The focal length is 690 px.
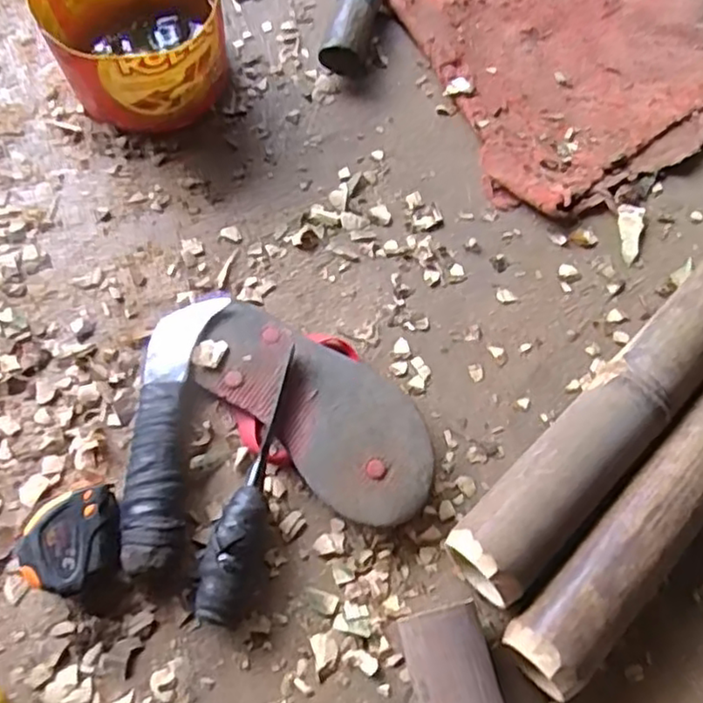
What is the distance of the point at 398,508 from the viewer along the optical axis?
491 mm

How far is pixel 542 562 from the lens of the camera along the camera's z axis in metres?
0.459

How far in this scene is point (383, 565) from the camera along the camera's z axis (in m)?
0.503

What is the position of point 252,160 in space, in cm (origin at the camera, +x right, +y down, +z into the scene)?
(-8.9, -17.3, 62.2)

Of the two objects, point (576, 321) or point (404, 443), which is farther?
point (576, 321)

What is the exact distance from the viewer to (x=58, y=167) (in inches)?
24.55

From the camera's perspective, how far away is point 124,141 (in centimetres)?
63.0

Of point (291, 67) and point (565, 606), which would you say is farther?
point (291, 67)

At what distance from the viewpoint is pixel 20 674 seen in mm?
473

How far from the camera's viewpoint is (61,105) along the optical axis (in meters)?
0.641

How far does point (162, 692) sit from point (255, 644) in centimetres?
6.7

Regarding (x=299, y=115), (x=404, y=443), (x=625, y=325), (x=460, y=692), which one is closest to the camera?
(x=460, y=692)

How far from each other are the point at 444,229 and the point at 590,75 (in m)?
0.213

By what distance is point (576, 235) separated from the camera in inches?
23.46

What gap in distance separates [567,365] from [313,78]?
0.354 m

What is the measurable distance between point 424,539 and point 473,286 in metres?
0.213

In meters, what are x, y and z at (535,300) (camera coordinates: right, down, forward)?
(0.155, -0.043, 0.579)

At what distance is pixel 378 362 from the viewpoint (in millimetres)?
559

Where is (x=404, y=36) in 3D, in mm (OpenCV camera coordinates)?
(50, -300, 650)

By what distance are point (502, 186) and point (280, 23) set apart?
27.7 cm

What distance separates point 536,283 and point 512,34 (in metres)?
0.257

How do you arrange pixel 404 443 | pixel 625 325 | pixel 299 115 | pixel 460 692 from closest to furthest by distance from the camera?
pixel 460 692 → pixel 404 443 → pixel 625 325 → pixel 299 115
